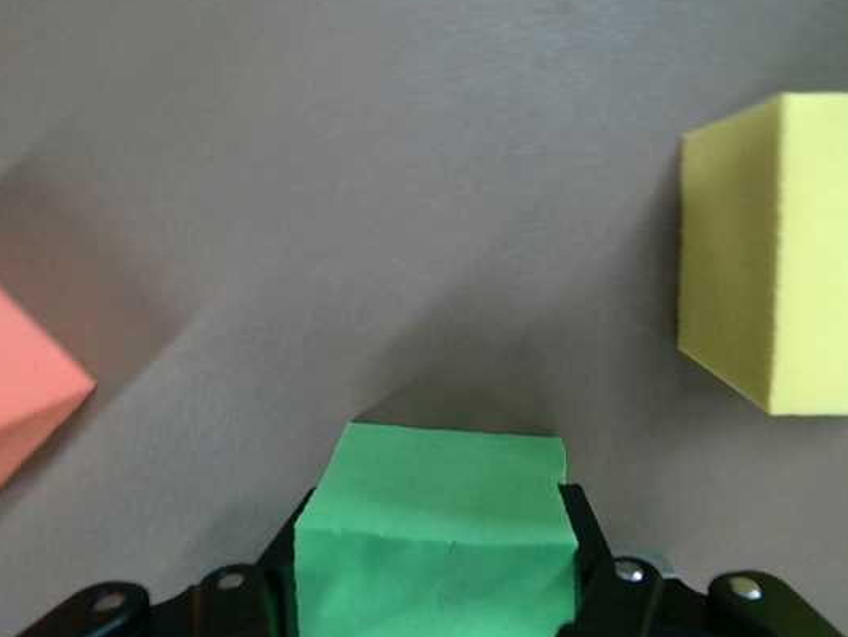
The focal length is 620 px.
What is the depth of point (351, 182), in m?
0.171
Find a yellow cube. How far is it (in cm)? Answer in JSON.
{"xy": [843, 252], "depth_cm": 11.3}
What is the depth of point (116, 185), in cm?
17.1
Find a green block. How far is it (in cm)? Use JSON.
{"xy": [433, 539], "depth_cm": 11.8}
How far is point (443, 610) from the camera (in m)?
0.119
